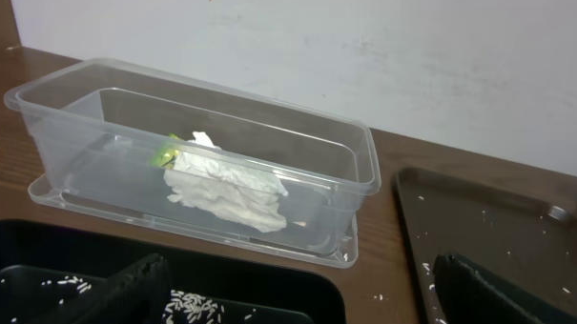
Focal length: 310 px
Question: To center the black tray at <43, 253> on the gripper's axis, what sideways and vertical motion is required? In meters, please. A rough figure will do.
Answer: 0.20 meters to the left, then 0.10 meters down.

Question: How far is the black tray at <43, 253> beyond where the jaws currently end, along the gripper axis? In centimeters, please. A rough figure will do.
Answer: About 11 centimeters.

